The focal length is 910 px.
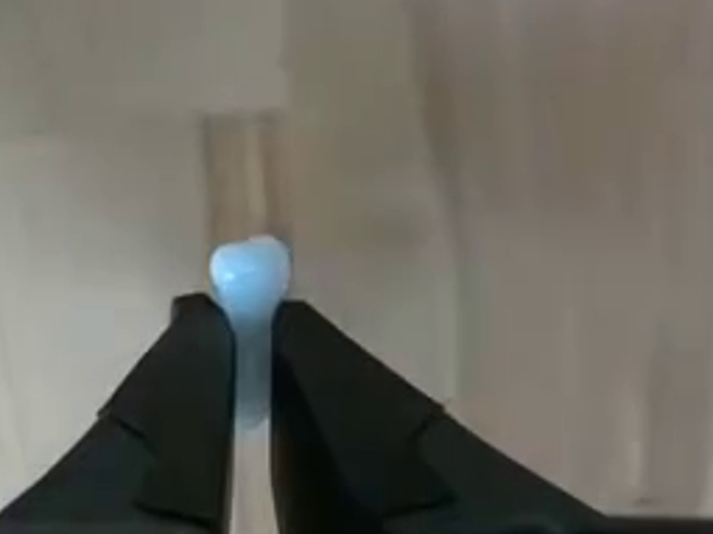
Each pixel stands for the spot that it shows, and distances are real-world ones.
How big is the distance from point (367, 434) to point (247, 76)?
0.050 meters

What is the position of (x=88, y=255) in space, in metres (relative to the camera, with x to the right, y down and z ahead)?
(-0.034, -0.001, 0.112)

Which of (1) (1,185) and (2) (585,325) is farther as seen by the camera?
(2) (585,325)

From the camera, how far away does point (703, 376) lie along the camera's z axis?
135mm

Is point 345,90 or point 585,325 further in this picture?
point 585,325

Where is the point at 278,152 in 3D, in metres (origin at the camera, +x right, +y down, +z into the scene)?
(-0.010, -0.014, 0.110)

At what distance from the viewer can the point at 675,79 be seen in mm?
115

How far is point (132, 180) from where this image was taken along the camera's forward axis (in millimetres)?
109

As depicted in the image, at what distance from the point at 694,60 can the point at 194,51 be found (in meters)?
0.059

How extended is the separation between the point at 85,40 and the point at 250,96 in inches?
0.81

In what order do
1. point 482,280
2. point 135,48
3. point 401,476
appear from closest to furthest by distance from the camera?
point 401,476
point 135,48
point 482,280

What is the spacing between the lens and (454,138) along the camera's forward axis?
114 millimetres

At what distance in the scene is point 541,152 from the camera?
116 millimetres

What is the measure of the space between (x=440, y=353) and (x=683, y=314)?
32 mm

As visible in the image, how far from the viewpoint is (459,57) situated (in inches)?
4.30

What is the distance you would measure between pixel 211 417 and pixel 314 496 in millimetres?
10

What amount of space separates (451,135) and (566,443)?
0.162 feet

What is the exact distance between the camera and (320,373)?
0.278ft

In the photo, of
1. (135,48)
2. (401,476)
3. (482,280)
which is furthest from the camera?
(482,280)

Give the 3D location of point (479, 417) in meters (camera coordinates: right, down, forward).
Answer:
(0.016, 0.020, 0.133)

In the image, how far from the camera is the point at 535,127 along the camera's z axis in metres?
0.115

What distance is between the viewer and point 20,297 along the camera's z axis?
0.371 ft
